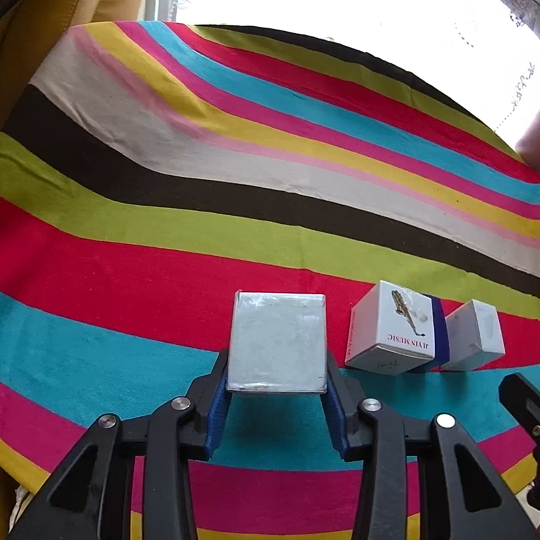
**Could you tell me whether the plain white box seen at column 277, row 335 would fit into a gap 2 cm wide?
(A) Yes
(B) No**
B

